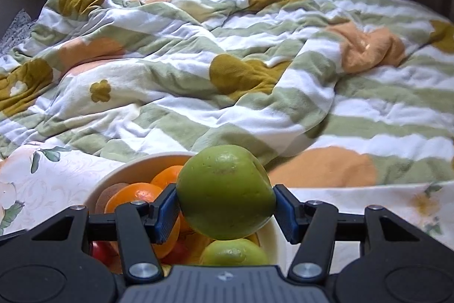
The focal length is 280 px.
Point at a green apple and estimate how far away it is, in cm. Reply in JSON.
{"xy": [225, 194], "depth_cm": 11.3}
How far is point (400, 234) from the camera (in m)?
0.070
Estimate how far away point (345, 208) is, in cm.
24.0
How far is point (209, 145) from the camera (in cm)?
46.5
